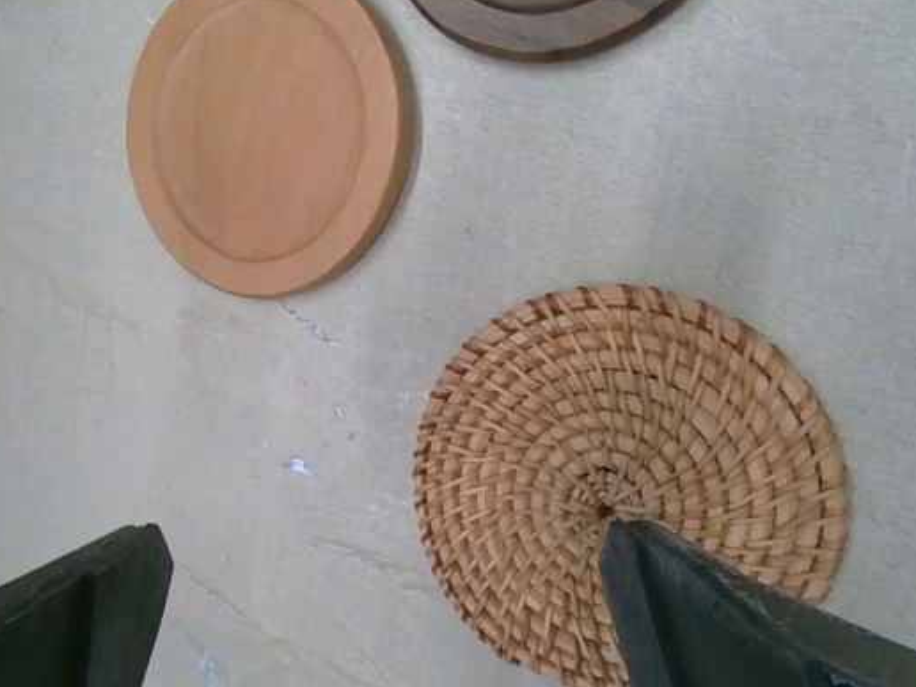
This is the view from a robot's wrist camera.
**Along the approach vector, what's the offset from the TCP to the woven disc near (623,409) (centimeters)?**
4.6 centimeters

**Along the direction of approach, how far does the orange-brown wooden coaster near (268,93) lie ahead of the tips (centimeters)?**
12.5 centimeters

**Sideways, where's the orange-brown wooden coaster near (268,93) compared to the fingertips (centimeters)?**
3.6 centimeters left

**The gripper must shift which way to line up with the woven disc near (623,409), left or right?**
Right

